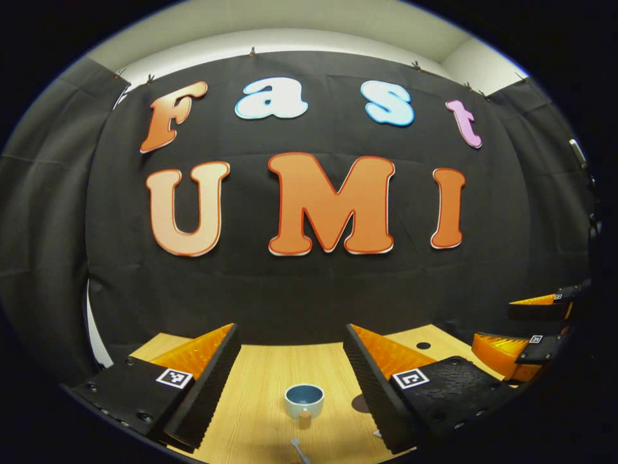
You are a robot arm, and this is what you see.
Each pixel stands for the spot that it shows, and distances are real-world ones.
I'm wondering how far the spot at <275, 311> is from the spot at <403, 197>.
39.9 centimeters

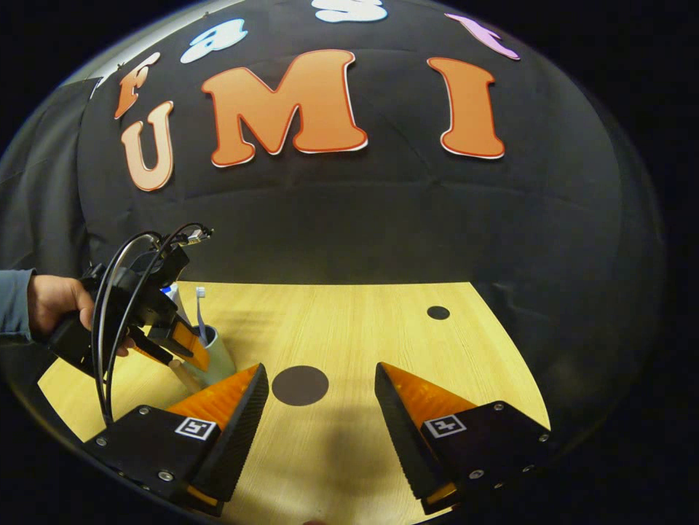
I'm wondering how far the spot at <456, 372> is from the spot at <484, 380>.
5.6 centimeters

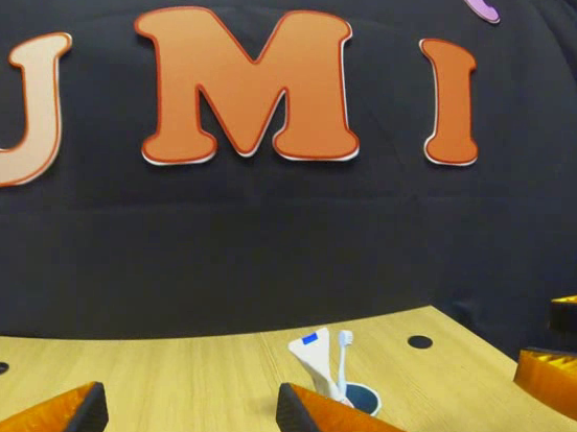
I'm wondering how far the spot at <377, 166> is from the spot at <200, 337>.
43.8 centimeters

